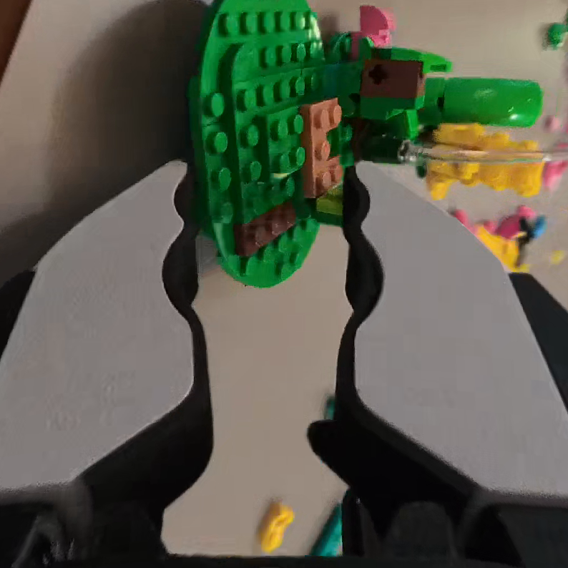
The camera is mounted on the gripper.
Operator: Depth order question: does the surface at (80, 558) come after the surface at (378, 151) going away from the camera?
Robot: Nope.
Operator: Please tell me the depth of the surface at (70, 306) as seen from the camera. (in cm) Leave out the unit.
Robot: 8.7
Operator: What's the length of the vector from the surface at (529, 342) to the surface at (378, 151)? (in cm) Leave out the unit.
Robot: 8.9
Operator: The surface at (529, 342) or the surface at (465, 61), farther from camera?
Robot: surface at (465, 61)
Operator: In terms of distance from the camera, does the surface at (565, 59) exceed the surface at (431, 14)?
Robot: Yep.
